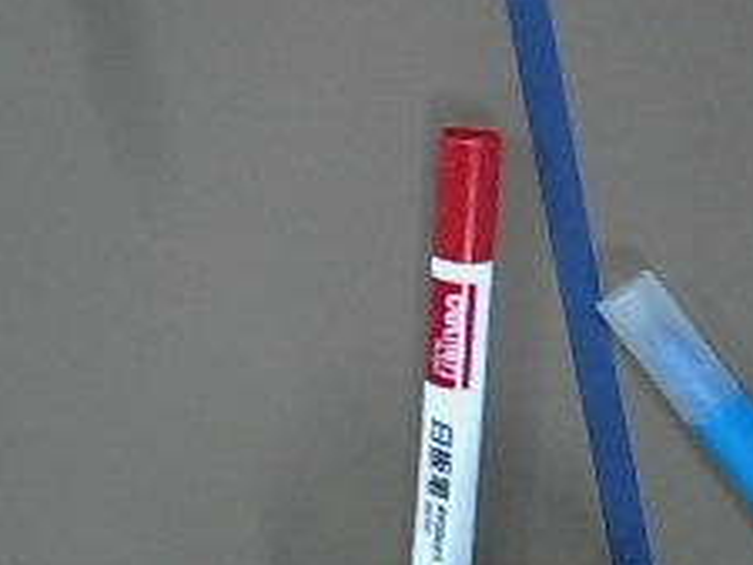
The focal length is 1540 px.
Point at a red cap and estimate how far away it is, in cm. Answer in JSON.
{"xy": [466, 229], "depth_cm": 37.4}
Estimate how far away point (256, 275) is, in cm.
41.3
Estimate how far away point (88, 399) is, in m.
0.444
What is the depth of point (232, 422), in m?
0.428
